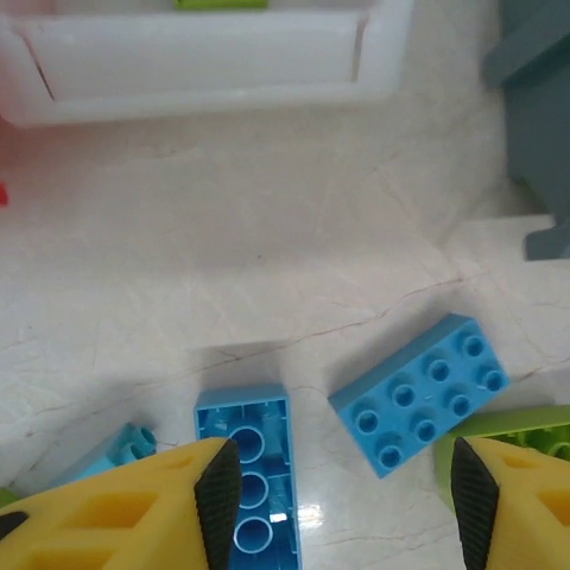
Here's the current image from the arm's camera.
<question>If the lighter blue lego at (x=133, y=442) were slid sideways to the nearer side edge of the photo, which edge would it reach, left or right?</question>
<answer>left</answer>
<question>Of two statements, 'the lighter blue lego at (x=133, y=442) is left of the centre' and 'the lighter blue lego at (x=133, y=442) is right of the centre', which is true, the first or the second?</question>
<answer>the first</answer>
